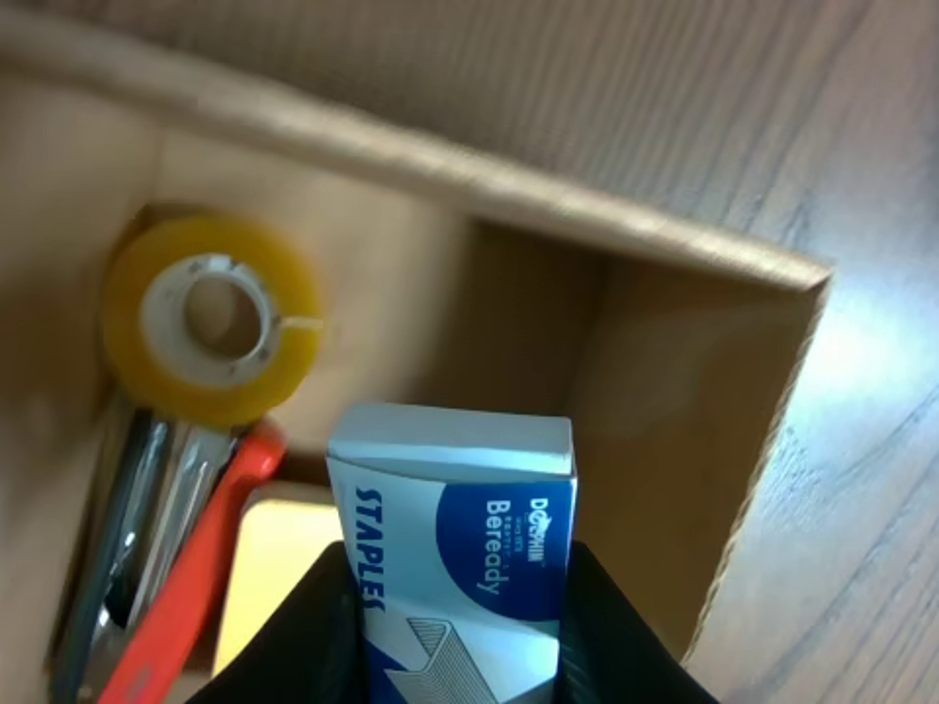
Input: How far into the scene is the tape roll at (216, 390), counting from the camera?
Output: Estimated at 170 millimetres.
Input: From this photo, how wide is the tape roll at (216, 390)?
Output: About 54 millimetres, judging by the image.
